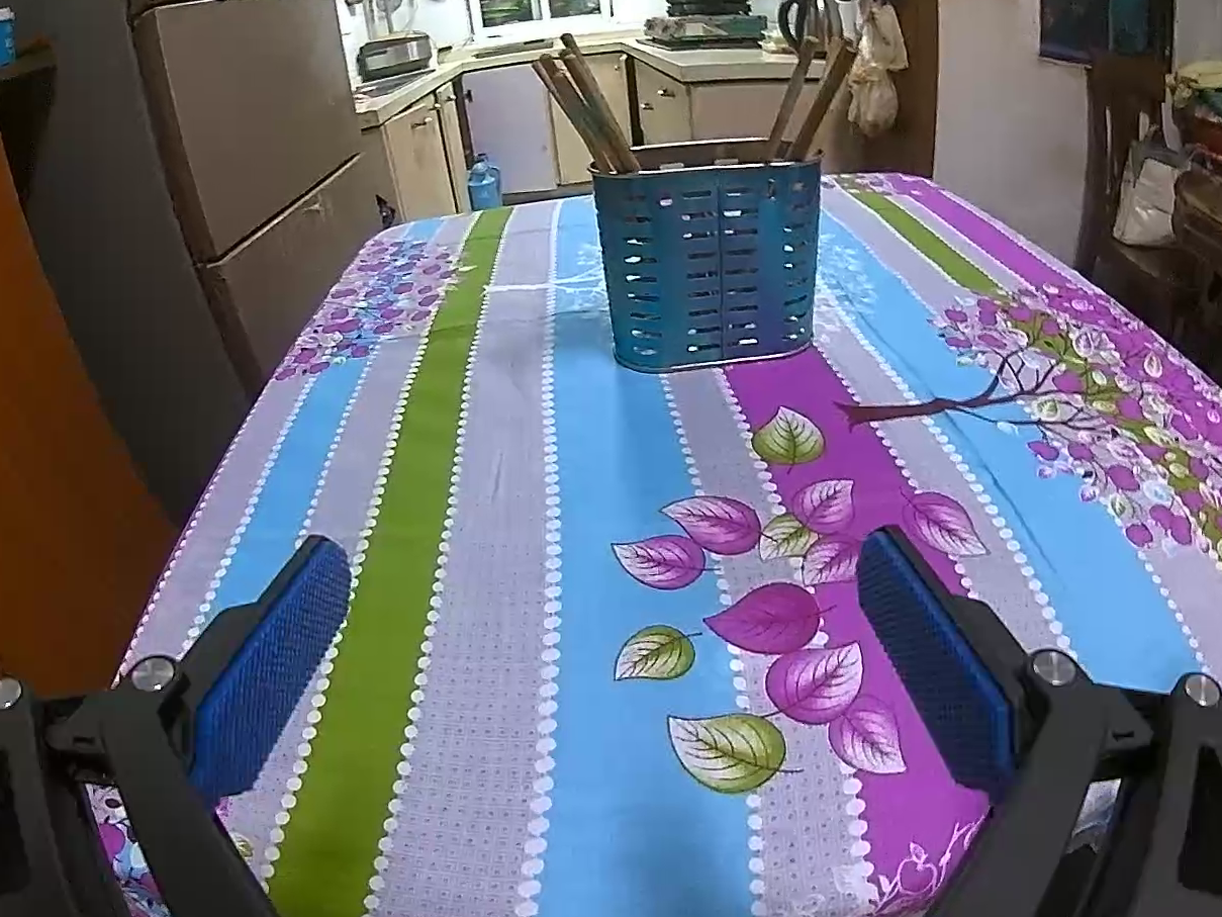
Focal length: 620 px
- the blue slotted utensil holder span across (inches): 5.8
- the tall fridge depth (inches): 23.8
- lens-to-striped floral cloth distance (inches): 8.8
